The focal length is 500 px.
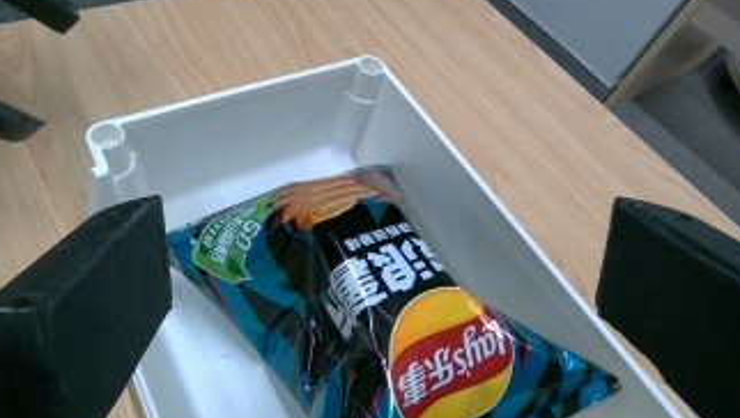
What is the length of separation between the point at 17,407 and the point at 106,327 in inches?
0.59

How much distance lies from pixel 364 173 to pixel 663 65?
1.485 metres

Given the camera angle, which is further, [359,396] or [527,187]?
[527,187]

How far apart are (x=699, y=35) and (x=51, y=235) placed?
5.517 feet

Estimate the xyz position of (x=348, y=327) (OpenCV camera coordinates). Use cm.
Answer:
(-0.9, 4.9, 21.1)

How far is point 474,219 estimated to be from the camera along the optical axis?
1.006 feet

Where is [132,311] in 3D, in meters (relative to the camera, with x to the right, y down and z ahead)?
(-0.039, 0.017, 0.080)

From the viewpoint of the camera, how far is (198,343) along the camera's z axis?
28.4 centimetres

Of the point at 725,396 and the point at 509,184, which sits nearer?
the point at 725,396

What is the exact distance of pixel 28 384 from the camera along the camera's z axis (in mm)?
59

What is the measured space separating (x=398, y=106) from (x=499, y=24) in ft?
0.908

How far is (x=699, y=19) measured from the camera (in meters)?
1.232

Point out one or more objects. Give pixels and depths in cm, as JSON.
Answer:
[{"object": "white tub", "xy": [449, 157], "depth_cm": 30.9}, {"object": "chip bag", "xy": [375, 299], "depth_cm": 20.1}]

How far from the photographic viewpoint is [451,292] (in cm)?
20.9

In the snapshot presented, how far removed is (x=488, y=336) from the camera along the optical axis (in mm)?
211

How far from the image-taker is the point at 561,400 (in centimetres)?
23.5

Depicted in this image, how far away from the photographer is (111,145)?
0.250 m

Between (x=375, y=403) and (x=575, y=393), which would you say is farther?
(x=575, y=393)
